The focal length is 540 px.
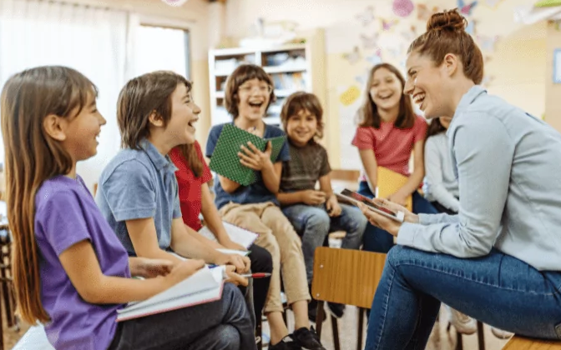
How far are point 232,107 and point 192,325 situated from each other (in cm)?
166

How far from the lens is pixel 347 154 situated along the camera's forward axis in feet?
18.1

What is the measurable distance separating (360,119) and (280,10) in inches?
132

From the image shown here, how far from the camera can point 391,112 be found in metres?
2.79

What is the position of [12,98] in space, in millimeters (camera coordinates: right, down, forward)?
(-568, -162, 1149)

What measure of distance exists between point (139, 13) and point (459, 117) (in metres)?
4.52

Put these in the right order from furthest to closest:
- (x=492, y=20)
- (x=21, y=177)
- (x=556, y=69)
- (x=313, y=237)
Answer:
1. (x=492, y=20)
2. (x=556, y=69)
3. (x=313, y=237)
4. (x=21, y=177)

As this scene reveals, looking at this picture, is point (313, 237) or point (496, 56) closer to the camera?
point (313, 237)

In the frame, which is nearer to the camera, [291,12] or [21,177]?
[21,177]

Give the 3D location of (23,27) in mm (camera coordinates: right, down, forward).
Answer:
(-1984, -1145, 4192)

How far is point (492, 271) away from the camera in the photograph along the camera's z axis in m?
1.26

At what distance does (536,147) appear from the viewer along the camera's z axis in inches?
48.7

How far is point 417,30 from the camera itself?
501 centimetres

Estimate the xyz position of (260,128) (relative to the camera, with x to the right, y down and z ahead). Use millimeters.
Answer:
(-101, -228, 2662)

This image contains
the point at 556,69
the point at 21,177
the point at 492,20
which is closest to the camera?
the point at 21,177

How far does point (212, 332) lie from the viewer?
123 cm

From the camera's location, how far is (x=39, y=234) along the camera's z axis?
1.11 m

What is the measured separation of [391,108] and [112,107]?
9.68ft

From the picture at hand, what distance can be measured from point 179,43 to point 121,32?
0.96 metres

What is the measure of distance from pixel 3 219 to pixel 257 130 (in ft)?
4.12

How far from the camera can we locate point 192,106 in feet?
5.84

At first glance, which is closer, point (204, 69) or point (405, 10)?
point (405, 10)

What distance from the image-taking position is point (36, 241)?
3.66 ft
